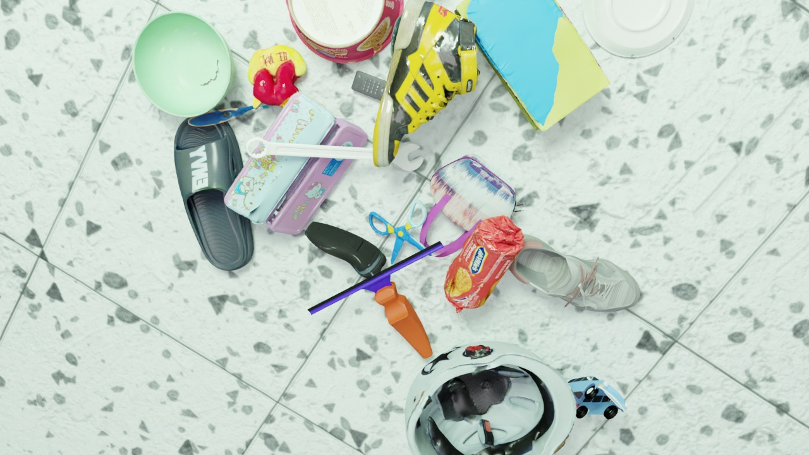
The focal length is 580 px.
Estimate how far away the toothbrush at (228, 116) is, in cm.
90.5
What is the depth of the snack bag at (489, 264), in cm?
90.0
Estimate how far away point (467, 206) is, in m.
0.885
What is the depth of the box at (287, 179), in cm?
89.4
